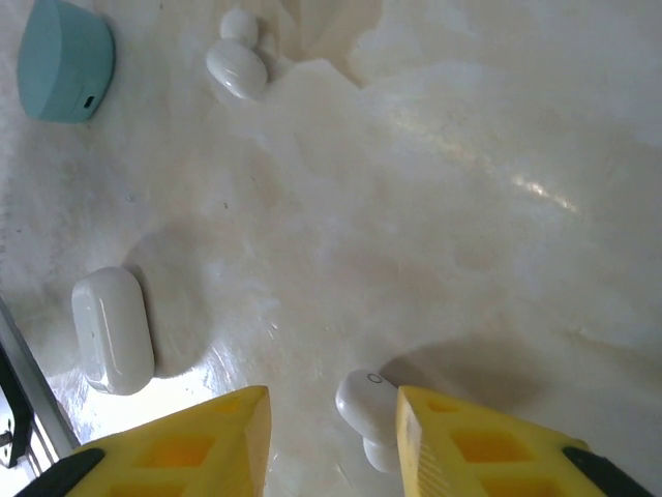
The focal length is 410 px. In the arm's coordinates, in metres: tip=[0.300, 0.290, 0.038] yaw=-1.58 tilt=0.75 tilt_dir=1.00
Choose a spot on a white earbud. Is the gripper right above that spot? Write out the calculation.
White earbud: pixel (365, 406)
Where the gripper would land: (381, 379)
Error right in the image ≈ -0.002 m
Error up in the image ≈ -0.006 m
Image right, in the arm's axes = (cos(yaw), sin(yaw)) = (cos(-1.58), sin(-1.58)) = (-0.009, -1.000)
Image up, in the arm's axes = (-sin(yaw), cos(yaw)) = (1.000, -0.009)
Move = error right × image right + error up × image up = -0.002 × (-0.009, -1.000) + (-0.006) × (1.000, -0.009) = (-0.006, 0.002) m
New position = tip + move = (0.300, 0.290) + (-0.006, 0.002) = (0.294, 0.292) m
Length of the move = √((-0.006)² + 0.002²) = 0.006 m
Lined up (within 0.02 m)? 0.006 < 0.02, so yes
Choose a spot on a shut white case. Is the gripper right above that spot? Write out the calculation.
Shut white case: pixel (112, 329)
Where the gripper would land: (381, 379)
Error right in the image ≈ -0.128 m
Error up in the image ≈ -0.004 m
Image right, in the arm's axes = (cos(yaw), sin(yaw)) = (cos(-1.58), sin(-1.58)) = (-0.009, -1.000)
Image up, in the arm's axes = (-sin(yaw), cos(yaw)) = (1.000, -0.009)
Move = error right × image right + error up × image up = -0.128 × (-0.009, -1.000) + (-0.004) × (1.000, -0.009) = (-0.003, 0.128) m
New position = tip + move = (0.300, 0.290) + (-0.003, 0.128) = (0.297, 0.418) m
Length of the move = √((-0.003)² + 0.128²) = 0.128 m
Lined up (within 0.02 m)? 0.128 ≥ 0.02, so no
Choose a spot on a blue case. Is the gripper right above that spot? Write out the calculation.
Blue case: pixel (64, 59)
Where the gripper would land: (381, 379)
Error right in the image ≈ -0.143 m
Error up in the image ≈ 0.112 m
Image right, in the arm's axes = (cos(yaw), sin(yaw)) = (cos(-1.58), sin(-1.58)) = (-0.009, -1.000)
Image up, in the arm's axes = (-sin(yaw), cos(yaw)) = (1.000, -0.009)
Move = error right × image right + error up × image up = -0.143 × (-0.009, -1.000) + 0.112 × (1.000, -0.009) = (0.113, 0.142) m
New position = tip + move = (0.300, 0.290) + (0.113, 0.142) = (0.413, 0.432) m
Length of the move = √(0.113² + 0.142²) = 0.181 m
Lined up (within 0.02 m)? 0.181 ≥ 0.02, so no
